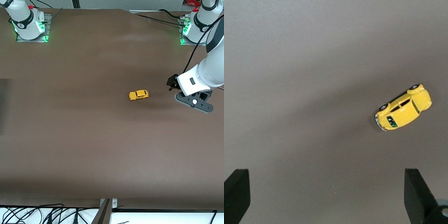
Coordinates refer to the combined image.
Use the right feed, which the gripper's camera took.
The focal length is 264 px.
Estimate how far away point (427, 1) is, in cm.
46.3
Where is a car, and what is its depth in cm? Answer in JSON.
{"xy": [403, 108], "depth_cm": 46.4}
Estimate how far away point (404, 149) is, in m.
0.518
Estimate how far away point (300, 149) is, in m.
0.488
